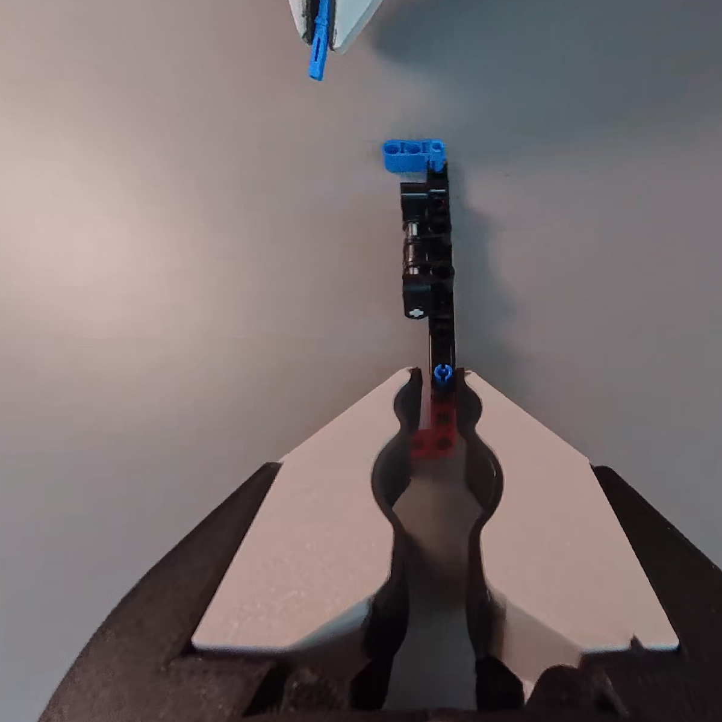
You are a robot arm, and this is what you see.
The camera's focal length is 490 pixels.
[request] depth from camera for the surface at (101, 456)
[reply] 6.5 in
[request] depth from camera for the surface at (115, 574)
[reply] 5.9 in
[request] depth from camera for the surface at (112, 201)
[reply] 8.1 in
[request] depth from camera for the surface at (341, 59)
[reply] 8.8 in
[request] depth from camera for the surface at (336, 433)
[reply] 4.2 in
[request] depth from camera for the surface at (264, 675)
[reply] 2.3 in
